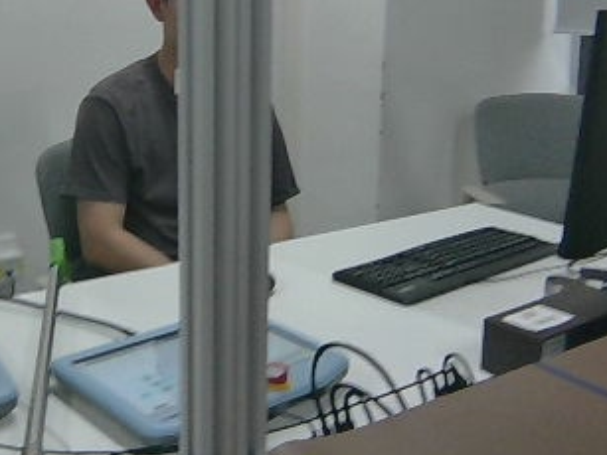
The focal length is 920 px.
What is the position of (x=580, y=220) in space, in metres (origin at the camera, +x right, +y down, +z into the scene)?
(0.340, -0.011, 1.203)

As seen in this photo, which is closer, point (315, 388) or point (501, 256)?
point (315, 388)

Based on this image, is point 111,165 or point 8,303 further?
point 111,165

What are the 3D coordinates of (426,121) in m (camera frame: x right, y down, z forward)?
(0.354, -0.310, 2.732)

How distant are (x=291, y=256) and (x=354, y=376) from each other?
1.538 feet

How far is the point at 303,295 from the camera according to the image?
1411 millimetres

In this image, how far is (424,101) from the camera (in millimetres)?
2705

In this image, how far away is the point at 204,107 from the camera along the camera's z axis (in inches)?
23.79

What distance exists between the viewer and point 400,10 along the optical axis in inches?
100.42

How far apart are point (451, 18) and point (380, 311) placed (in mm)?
1557

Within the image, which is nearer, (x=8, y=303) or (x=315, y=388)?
(x=315, y=388)

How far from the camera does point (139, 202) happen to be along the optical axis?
5.801 feet

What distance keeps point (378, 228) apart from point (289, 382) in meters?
0.75

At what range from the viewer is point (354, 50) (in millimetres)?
2616

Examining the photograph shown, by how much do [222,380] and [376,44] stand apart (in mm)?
2003

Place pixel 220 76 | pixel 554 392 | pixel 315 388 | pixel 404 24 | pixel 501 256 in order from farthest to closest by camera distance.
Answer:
pixel 404 24, pixel 501 256, pixel 315 388, pixel 554 392, pixel 220 76

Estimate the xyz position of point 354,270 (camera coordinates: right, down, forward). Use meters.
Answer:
(0.079, 0.066, 1.492)

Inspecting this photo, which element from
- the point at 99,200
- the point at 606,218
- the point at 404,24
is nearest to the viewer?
the point at 606,218

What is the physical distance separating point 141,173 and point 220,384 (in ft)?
3.68

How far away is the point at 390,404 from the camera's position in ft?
3.47

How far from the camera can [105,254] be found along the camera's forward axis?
1.73m

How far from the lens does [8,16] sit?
237.8 cm

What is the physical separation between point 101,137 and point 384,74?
108.2 cm
